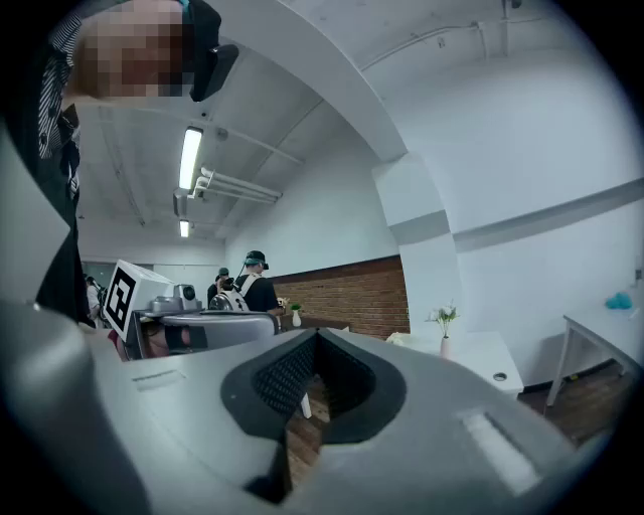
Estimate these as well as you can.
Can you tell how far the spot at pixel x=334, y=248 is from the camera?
Somewhere near 161 centimetres.

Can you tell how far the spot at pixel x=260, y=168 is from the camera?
Somewhere near 202 centimetres.

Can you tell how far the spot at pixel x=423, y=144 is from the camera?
Somewhere near 96 centimetres.

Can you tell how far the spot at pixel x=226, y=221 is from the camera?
Somewhere near 348 centimetres.

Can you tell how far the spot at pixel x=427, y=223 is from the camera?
Somewhere near 89 centimetres.

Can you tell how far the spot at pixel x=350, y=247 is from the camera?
Somewhere near 148 centimetres.

